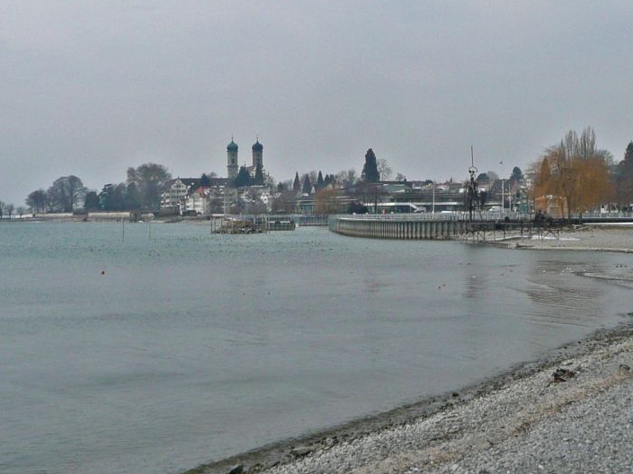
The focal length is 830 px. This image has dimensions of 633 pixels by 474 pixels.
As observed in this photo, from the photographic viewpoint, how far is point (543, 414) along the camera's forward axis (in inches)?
464

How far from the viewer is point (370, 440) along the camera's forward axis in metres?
11.9

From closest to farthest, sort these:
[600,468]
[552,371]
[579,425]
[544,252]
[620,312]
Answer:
[600,468], [579,425], [552,371], [620,312], [544,252]

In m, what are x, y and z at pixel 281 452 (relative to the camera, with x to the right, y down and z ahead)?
(-0.49, 3.09, 11.93)

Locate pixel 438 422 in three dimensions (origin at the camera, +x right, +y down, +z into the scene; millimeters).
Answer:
(1850, 2817, 12578)

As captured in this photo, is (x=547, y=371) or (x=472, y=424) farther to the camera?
(x=547, y=371)

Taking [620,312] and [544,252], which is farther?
[544,252]

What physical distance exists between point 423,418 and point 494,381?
3.51 meters

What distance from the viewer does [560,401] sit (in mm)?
12617

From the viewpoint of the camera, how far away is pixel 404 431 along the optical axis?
1223 centimetres

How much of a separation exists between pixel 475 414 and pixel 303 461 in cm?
317

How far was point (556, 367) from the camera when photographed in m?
16.8

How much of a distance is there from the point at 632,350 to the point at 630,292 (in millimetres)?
15359

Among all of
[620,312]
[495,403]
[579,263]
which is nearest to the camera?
[495,403]

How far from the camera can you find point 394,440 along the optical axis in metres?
11.7

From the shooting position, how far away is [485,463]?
9320 mm

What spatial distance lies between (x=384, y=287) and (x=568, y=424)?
2690 centimetres

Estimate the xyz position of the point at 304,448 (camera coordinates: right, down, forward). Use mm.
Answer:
(-171, 3043, 11996)

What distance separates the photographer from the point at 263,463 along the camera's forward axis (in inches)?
448

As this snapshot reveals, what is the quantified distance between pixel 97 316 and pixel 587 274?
77.8 ft

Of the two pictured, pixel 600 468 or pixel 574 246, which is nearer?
pixel 600 468

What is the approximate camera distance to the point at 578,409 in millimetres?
11702

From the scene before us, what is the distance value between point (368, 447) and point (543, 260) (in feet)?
141
